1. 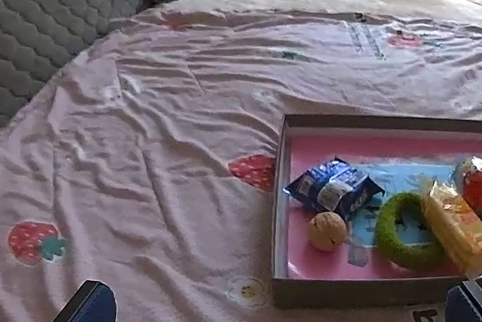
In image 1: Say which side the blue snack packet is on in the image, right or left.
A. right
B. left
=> A
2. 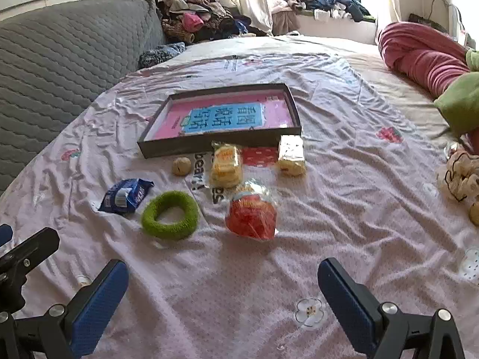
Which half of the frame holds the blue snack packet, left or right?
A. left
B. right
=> A
